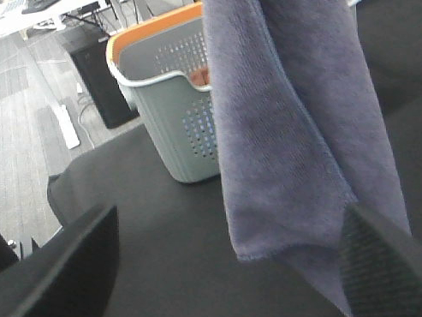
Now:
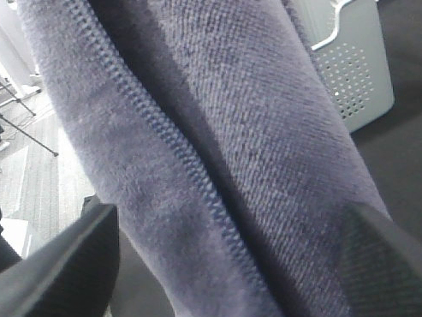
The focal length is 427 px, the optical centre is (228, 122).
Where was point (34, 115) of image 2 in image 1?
out of view
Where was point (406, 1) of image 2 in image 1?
[370, 11]
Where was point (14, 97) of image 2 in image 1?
out of view
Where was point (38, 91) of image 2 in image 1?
out of view
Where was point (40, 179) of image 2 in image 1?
out of view
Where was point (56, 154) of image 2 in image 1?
out of view
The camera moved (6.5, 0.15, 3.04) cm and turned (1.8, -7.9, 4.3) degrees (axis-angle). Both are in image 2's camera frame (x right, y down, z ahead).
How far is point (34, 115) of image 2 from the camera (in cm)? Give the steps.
Same point in image 1: out of view, so can't triangulate
Estimated depth ~ 345.5 cm
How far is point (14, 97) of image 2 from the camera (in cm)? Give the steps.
Same point in image 1: out of view, so can't triangulate
Estimated depth ~ 357.2 cm
